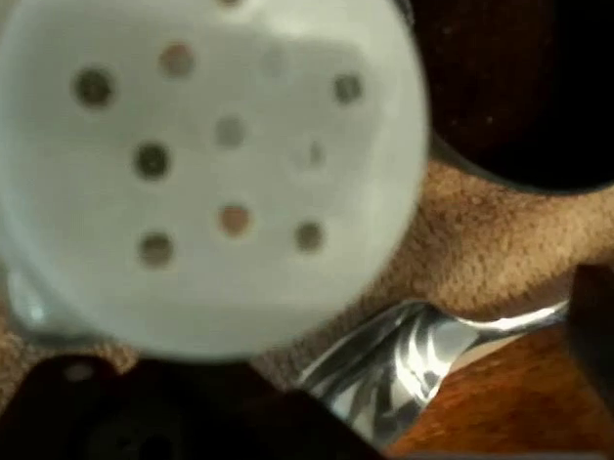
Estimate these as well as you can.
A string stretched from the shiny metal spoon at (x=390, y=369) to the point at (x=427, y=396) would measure 0.015 m.
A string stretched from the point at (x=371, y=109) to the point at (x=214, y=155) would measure 0.015 m.
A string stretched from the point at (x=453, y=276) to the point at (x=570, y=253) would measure 0.044 m.
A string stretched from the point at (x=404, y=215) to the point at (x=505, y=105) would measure 0.138 m.
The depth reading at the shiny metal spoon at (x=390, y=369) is 0.189 m.
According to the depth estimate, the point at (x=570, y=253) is 0.217 m from the camera.
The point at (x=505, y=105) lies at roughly 0.195 m from the camera.
